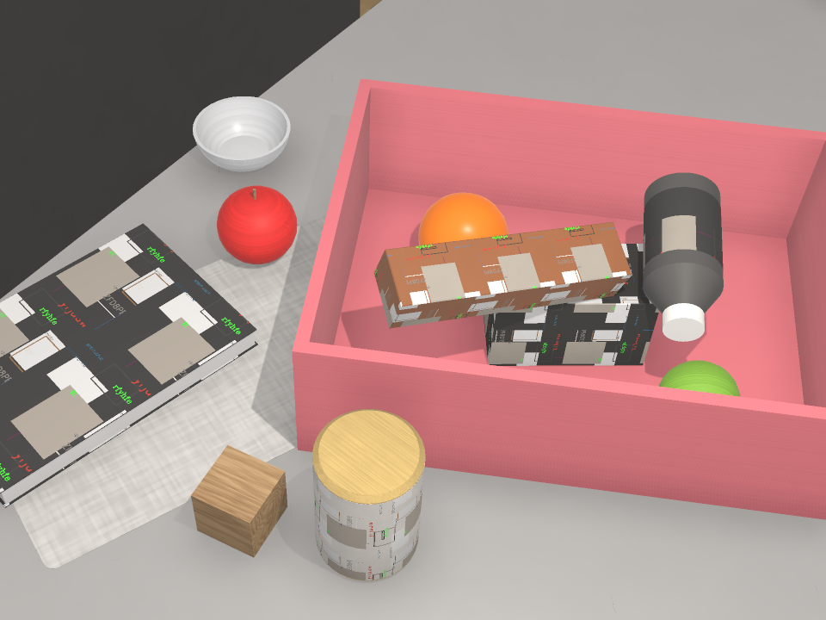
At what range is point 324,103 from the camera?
117.3 centimetres

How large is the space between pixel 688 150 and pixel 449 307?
29.6 cm

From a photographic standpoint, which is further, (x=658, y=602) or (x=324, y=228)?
(x=324, y=228)

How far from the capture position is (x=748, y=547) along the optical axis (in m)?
0.868

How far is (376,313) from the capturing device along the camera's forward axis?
99.4 centimetres

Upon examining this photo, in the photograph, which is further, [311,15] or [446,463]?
[311,15]

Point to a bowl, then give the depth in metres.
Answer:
(242, 133), 1.131 metres

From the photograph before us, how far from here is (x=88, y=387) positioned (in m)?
0.912

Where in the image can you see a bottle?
(682, 251)

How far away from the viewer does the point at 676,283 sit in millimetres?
866

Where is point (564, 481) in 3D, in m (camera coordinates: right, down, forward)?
(0.114, 0.128, 0.892)

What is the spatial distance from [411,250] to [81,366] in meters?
0.282

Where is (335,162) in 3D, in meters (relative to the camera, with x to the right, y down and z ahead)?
(-0.073, -0.138, 1.118)

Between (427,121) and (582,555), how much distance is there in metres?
0.393

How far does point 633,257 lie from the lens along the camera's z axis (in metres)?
0.943

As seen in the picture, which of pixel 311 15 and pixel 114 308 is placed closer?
pixel 114 308

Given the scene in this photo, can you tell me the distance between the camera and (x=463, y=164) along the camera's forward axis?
3.461ft

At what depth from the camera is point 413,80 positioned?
1.202 m

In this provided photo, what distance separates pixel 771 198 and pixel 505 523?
0.390 meters
